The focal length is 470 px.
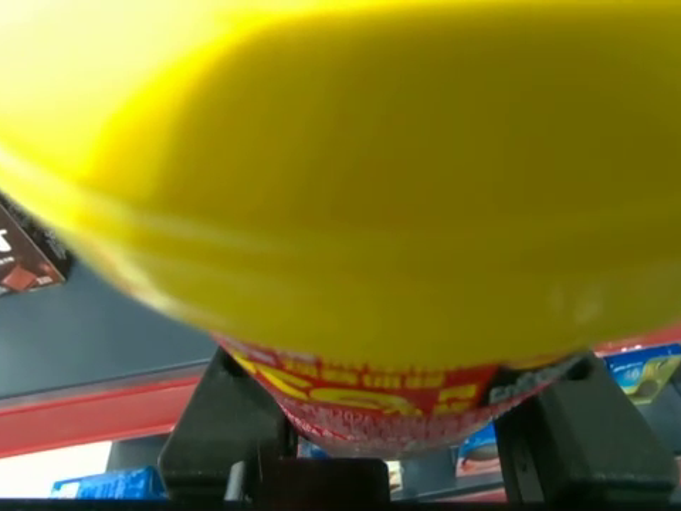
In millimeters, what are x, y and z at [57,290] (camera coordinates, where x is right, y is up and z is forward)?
(-234, -29, 387)

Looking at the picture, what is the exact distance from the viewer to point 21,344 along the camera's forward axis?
34.6 cm

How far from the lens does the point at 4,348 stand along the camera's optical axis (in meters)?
0.34

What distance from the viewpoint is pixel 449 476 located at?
2.047 ft

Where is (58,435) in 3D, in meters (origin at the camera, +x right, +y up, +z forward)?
(-0.198, -0.126, 0.326)

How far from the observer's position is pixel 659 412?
0.66 meters

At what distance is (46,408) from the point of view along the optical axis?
312 mm

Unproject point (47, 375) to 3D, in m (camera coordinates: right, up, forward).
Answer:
(-0.204, -0.084, 0.325)

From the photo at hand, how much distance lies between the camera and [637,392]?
2.086ft

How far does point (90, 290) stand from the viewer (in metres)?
0.37

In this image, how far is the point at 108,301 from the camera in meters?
0.36

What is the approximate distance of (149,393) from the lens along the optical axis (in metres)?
0.32
